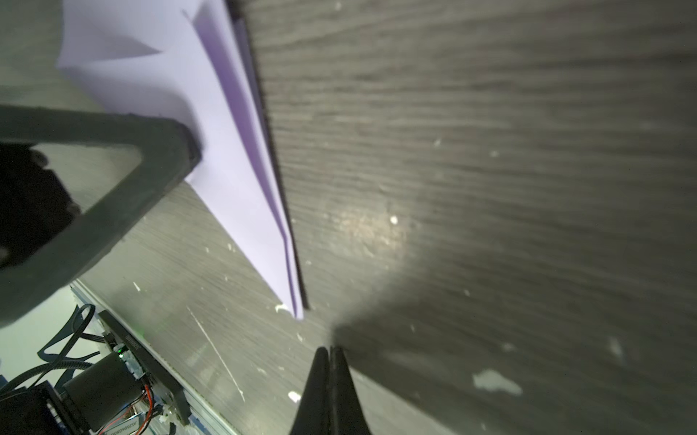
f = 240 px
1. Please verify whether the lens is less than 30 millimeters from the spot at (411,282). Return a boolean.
false
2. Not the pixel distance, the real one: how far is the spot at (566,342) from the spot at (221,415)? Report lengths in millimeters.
275 millimeters
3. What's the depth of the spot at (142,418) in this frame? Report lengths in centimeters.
32.5 centimeters
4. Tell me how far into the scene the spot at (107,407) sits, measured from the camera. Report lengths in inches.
11.0 inches
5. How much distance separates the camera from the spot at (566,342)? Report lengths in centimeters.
5.2 centimeters
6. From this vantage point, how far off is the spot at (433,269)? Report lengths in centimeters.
6.3 centimeters
